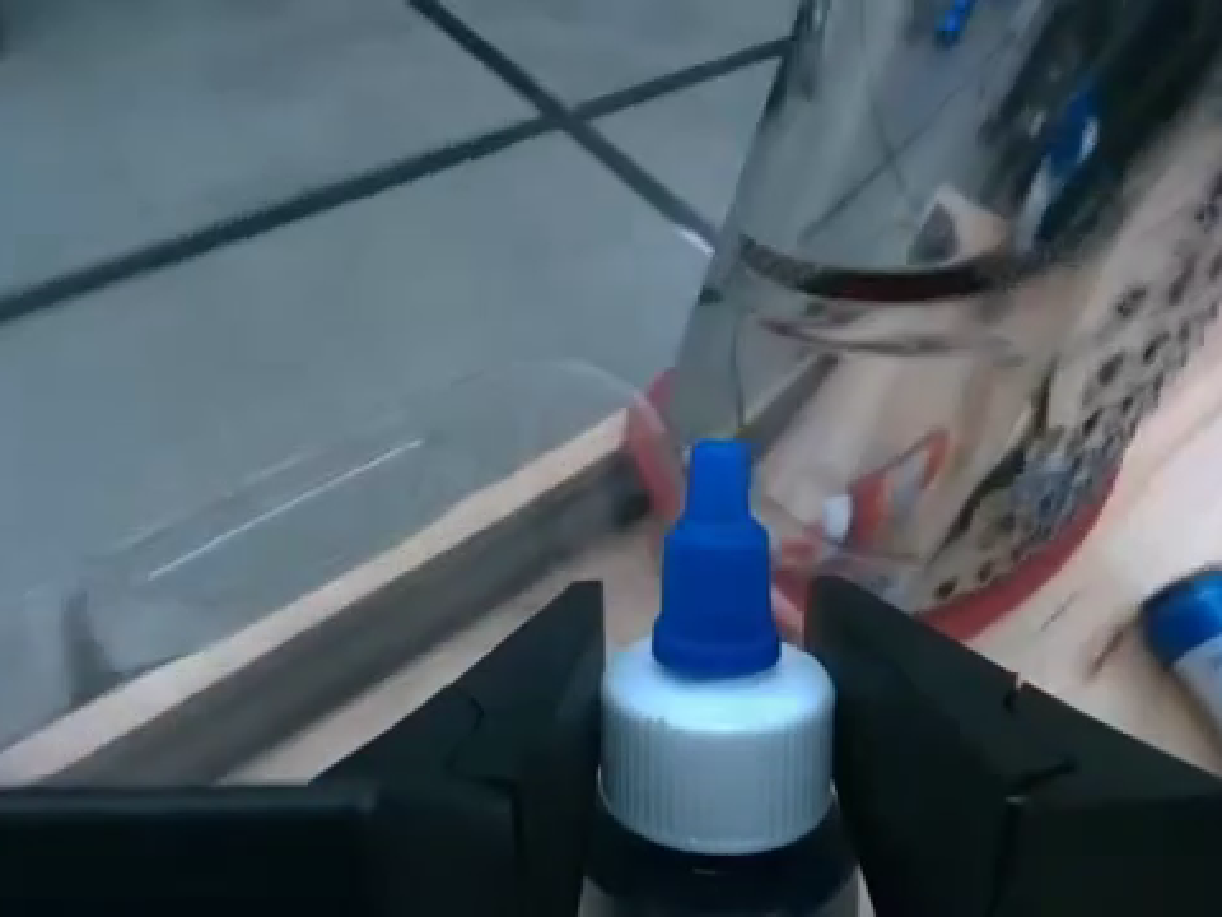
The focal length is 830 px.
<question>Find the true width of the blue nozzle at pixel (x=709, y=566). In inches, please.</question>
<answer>0.5 in.</answer>
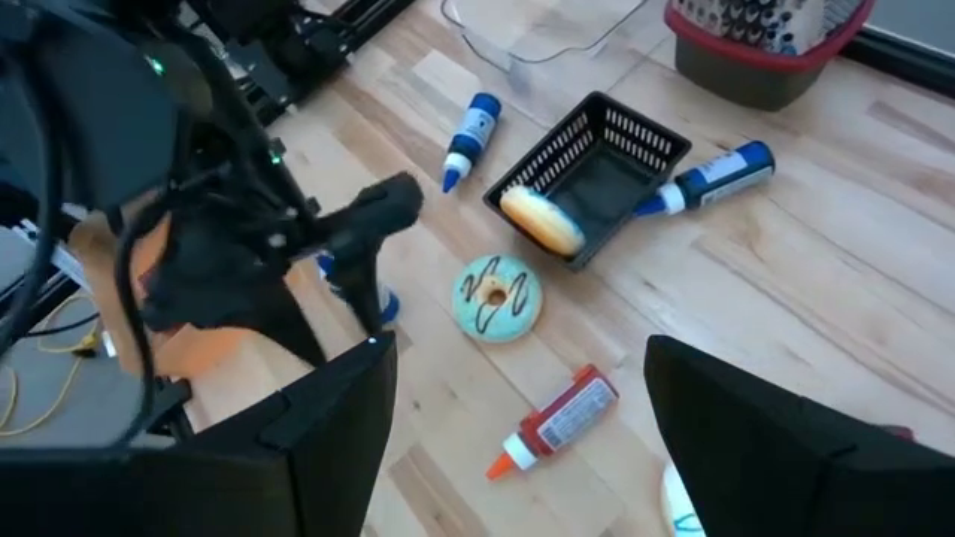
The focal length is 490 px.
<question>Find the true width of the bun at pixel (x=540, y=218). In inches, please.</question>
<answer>1.4 in.</answer>
